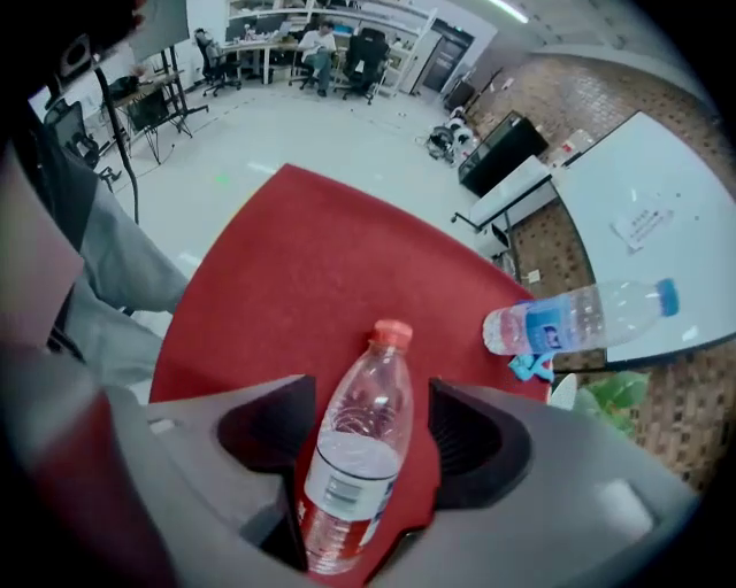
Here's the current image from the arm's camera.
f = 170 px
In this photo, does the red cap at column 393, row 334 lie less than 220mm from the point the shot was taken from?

Yep

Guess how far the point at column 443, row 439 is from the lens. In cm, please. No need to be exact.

It's about 7cm away.

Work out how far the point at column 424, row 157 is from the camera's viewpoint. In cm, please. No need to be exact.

I'd say 171cm.

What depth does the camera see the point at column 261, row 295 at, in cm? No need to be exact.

Looks like 15cm.

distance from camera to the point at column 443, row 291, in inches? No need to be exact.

Roughly 8in from the viewpoint.

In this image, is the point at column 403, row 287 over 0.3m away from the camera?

Nope

